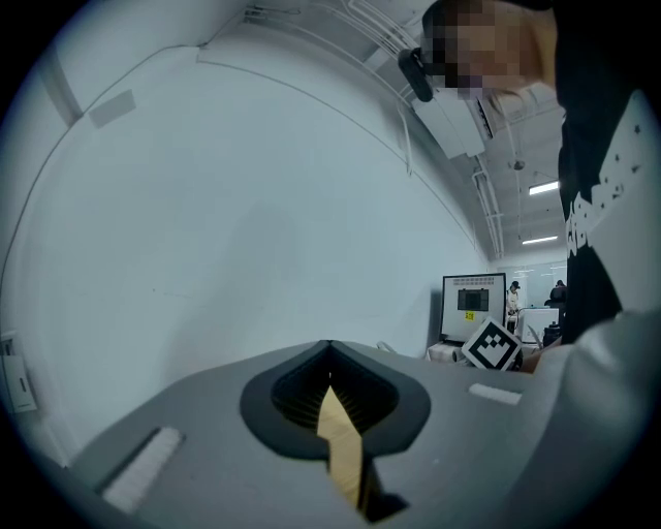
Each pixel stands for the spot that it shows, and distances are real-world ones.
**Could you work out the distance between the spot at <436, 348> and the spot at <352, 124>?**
about 1.502 m

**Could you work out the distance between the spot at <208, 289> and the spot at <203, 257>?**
about 0.093 m

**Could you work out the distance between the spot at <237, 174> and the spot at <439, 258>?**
about 1.466 m

